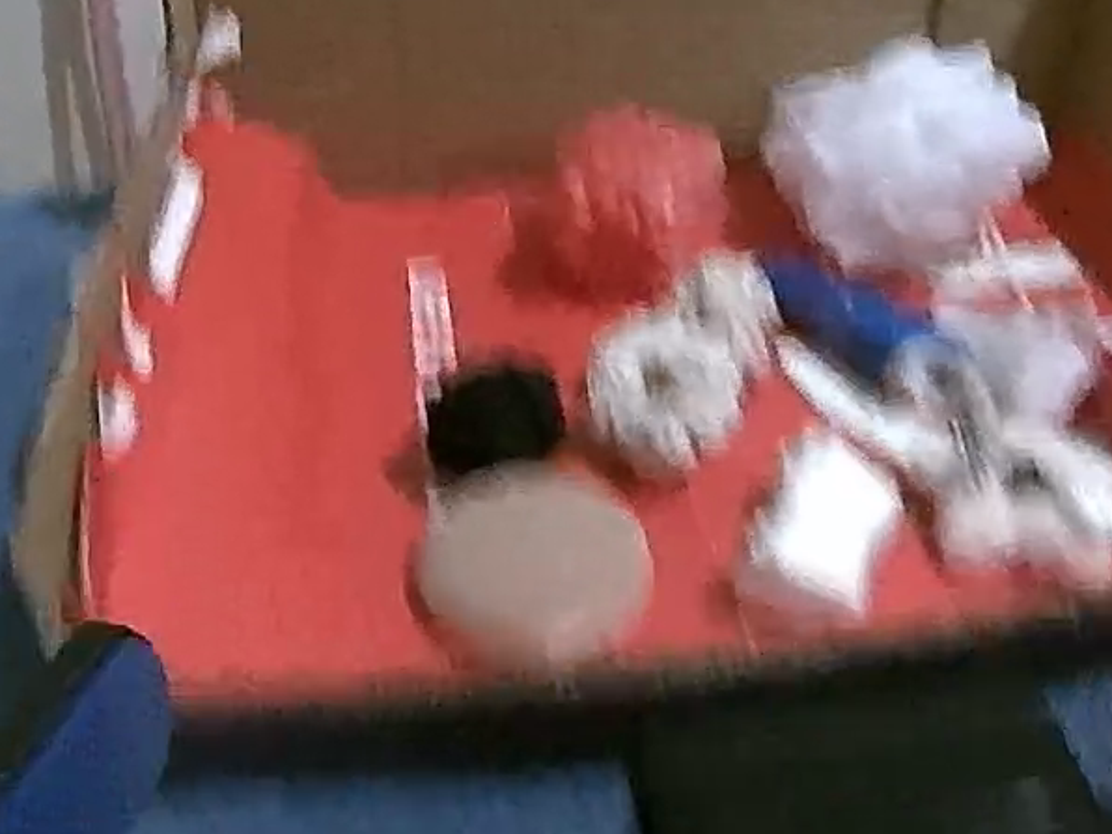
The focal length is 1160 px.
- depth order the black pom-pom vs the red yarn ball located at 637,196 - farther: red yarn ball
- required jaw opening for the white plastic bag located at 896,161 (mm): 88
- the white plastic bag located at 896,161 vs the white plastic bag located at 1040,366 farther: white plastic bag located at 896,161
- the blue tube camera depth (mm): 332
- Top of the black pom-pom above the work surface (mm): 30
